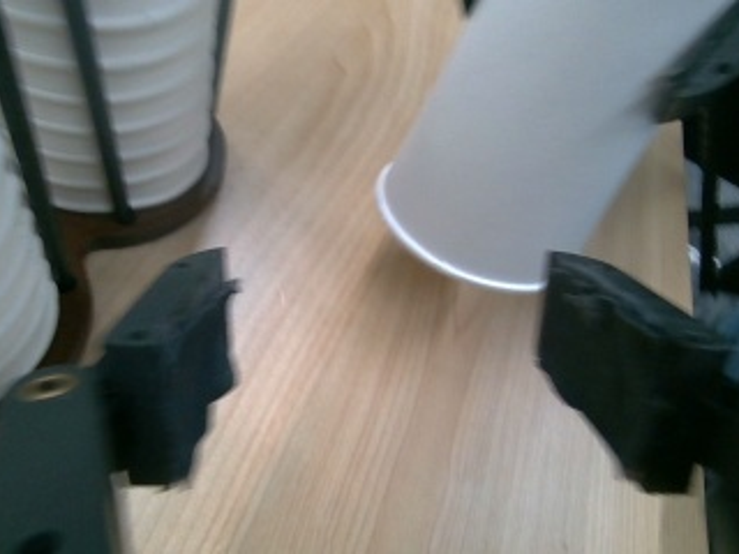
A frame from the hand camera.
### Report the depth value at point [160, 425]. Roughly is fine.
Approx. 3 inches

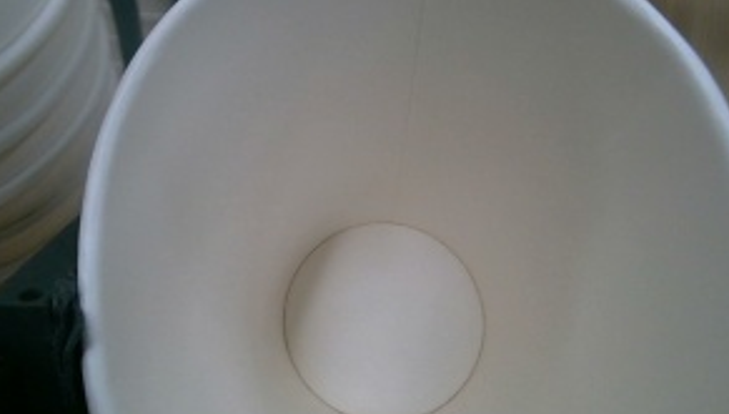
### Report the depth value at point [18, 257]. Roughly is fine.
Approx. 5 inches

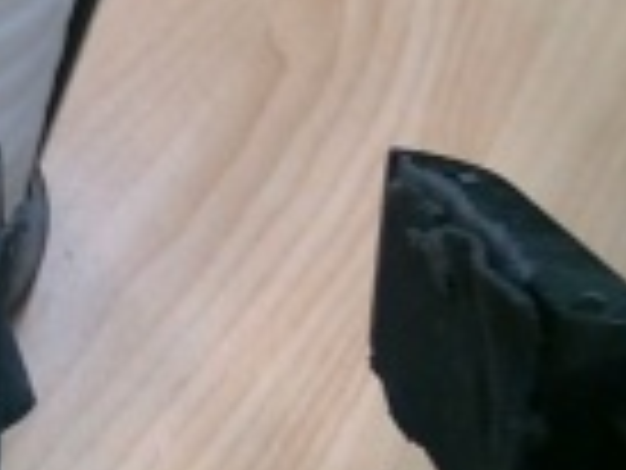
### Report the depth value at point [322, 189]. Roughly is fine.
Approx. 12 inches

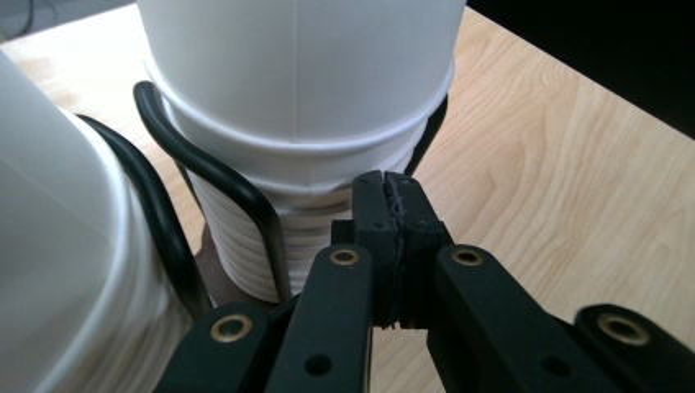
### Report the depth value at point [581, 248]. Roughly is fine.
Approx. 10 inches

